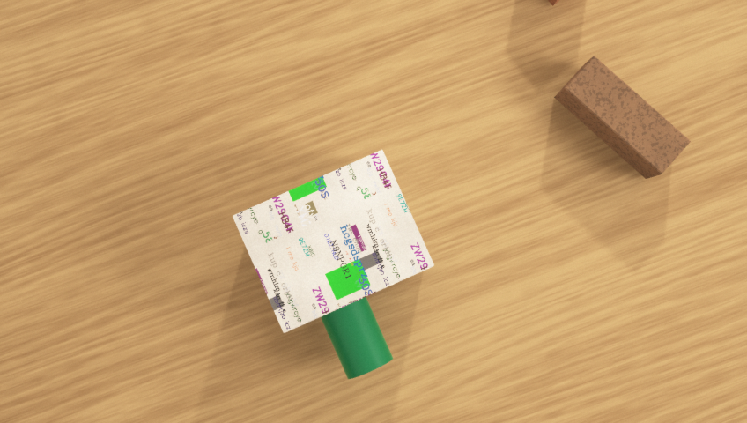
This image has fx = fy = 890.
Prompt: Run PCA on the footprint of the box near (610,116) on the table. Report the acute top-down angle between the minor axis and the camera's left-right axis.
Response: 52 deg

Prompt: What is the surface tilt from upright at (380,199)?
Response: 90 deg

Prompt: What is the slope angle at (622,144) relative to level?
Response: 89 deg

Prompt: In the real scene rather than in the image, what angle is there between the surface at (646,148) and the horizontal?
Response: 0 deg

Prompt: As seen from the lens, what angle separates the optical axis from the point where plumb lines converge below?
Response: 3 deg

